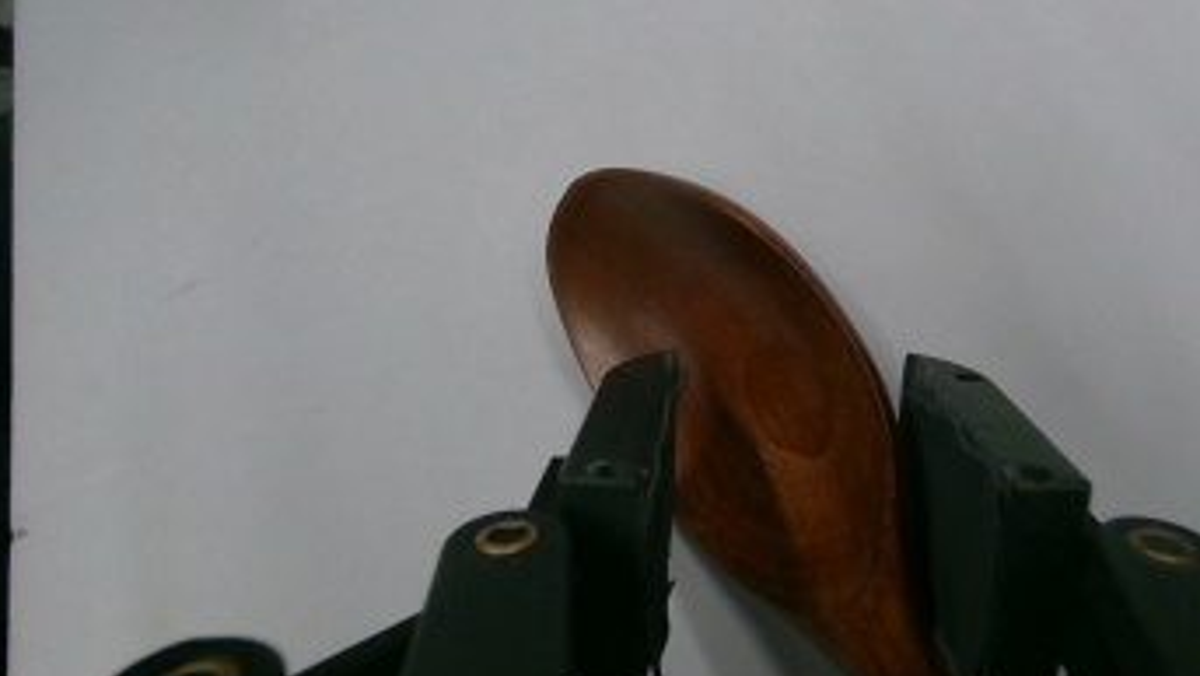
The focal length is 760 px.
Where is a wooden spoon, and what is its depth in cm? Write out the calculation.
Pixel: (673, 274)
Opposite edges: (695, 537), (889, 412)
Size in the image = √((889 − 695)² + (537 − 412)²) = 231 px
True size ≈ 2.7 cm
Distance from the camera = focal length × true size / size in the image = 760 × 2.7 / 231 = 8.9 cm
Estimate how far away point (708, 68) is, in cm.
14.1
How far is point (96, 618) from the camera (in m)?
0.11
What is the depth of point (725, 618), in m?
0.10
